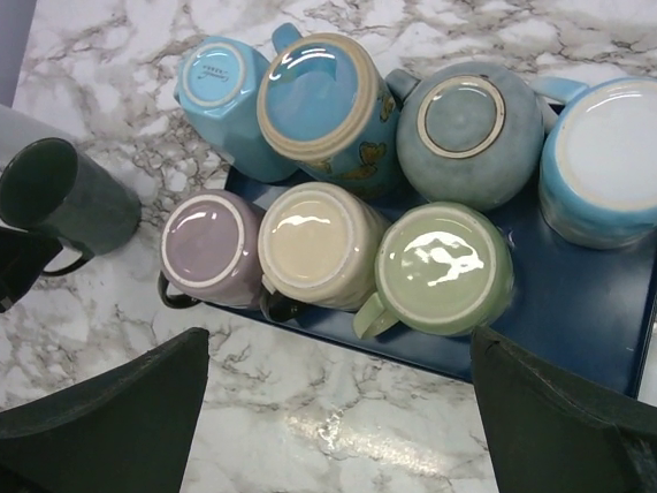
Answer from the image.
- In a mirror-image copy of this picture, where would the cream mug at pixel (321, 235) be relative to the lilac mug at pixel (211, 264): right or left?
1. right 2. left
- 2
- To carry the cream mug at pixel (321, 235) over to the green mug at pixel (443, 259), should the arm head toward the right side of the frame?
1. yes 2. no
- 1
